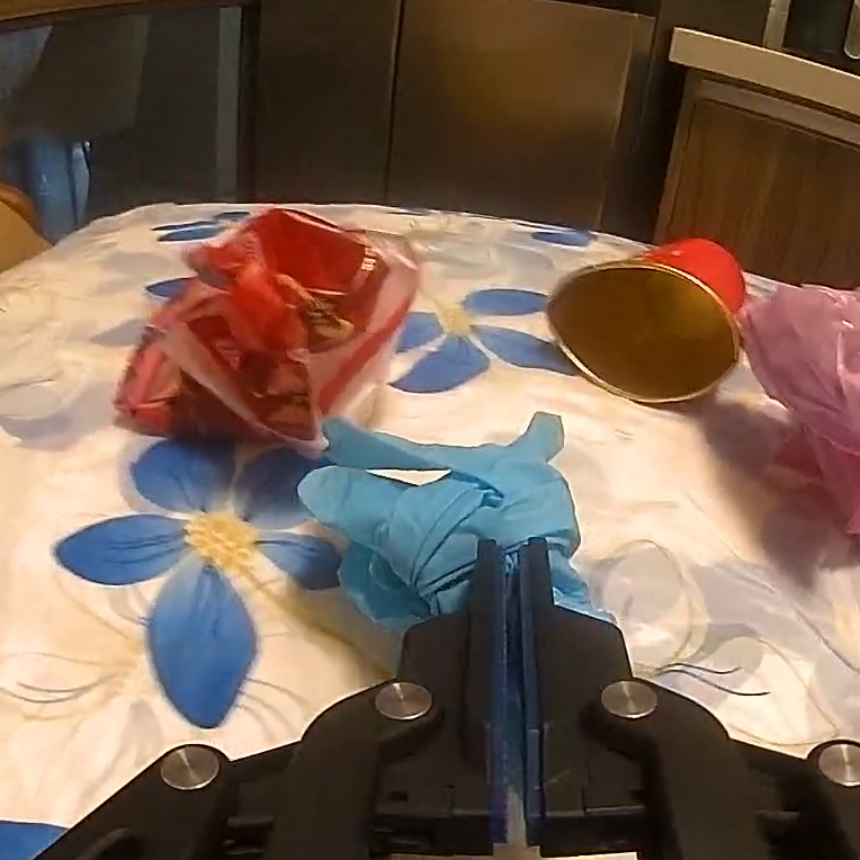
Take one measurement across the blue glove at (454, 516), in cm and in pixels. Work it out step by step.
Physical size ~ 5.4 cm
Endpoints: (328, 529), (575, 504)
Size in the image = sqrt((575 - 328)**2 + (529 - 504)**2) = 248 px
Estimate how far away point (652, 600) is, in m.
0.197
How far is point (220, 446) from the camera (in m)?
0.218
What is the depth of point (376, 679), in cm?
15.5
